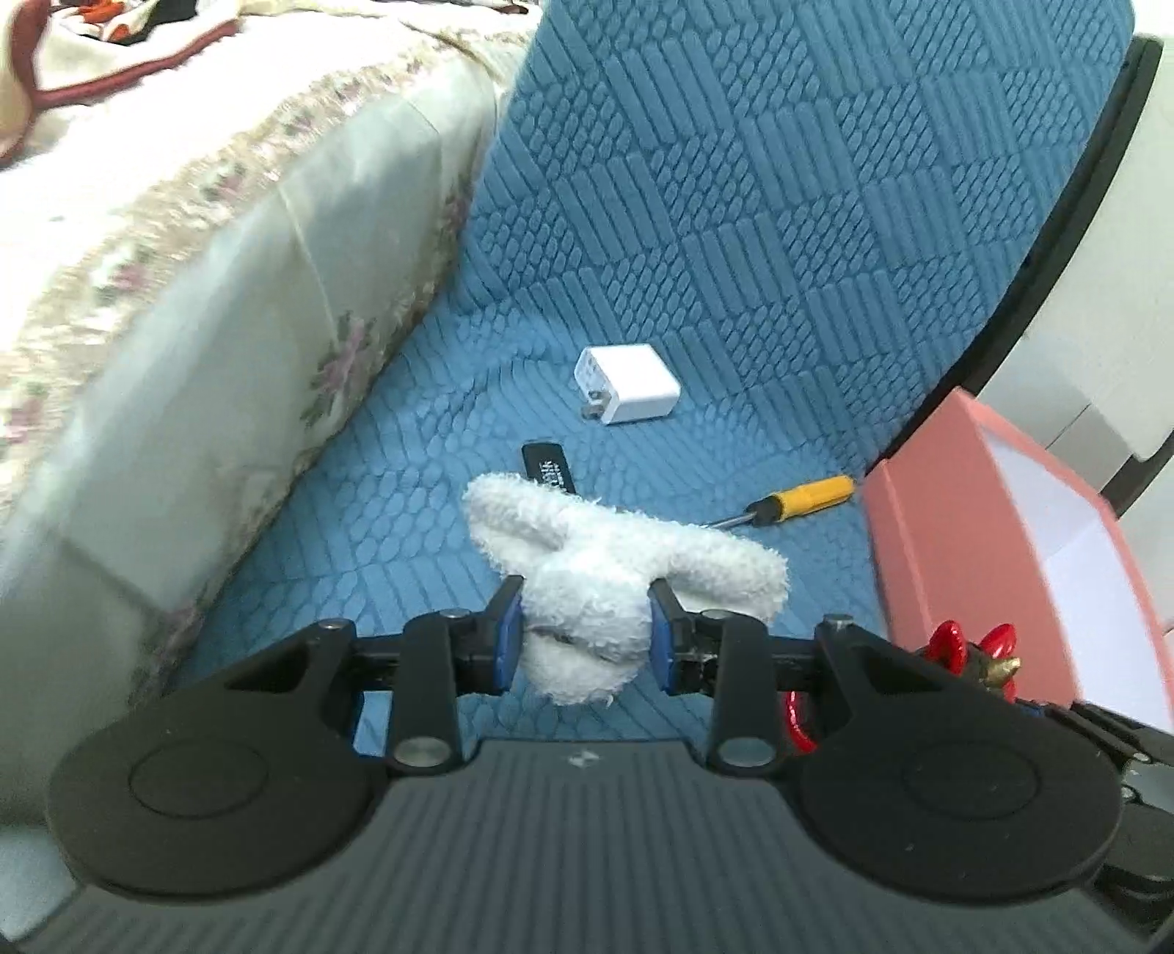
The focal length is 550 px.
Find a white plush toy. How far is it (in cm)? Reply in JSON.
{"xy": [588, 561], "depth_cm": 14.6}
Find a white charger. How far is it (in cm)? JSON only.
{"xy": [625, 382], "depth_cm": 34.8}
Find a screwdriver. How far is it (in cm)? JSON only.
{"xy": [821, 494], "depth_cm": 36.5}
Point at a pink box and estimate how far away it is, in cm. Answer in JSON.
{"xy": [988, 534], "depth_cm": 26.9}
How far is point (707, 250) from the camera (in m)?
0.332
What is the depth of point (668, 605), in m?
0.124
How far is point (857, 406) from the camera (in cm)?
37.8
